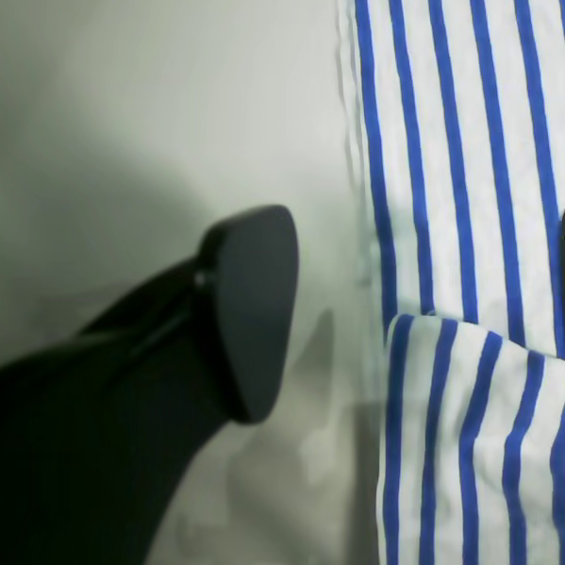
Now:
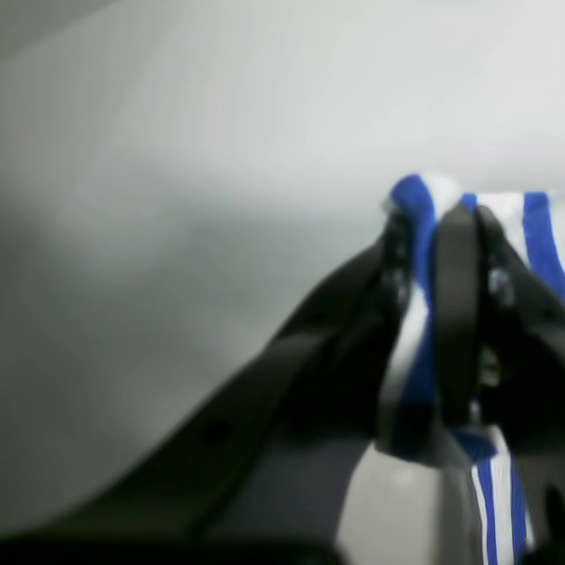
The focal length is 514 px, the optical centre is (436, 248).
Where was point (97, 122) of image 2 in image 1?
[67, 47]
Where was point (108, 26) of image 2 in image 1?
out of view
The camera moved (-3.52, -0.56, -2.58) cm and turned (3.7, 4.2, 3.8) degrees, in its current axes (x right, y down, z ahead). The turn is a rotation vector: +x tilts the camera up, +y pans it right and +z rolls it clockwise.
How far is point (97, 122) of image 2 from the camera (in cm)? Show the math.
Match in image 1: (67, 47)
Lens distortion: small
Corrected for the turn = (67, 47) rotated by (-3.7, -4.2, -3.8) degrees = (4, 101)
Disparity in x = 4 - 97 = -93 px
Pixels from centre = 4 - 436 = -432 px
Depth = (focal length * move right - pixels from centre * move ahead) / disparity = (514 * (-3.52) - (-432) * (-2.58)) / (-93) = (-1809.28 - 1114.56) / (-93) = -2923.84 / (-93) = 31.4 cm
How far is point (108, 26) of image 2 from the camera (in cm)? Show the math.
Match in image 1: out of view, so can't triangulate
Depth: about 31.2 cm
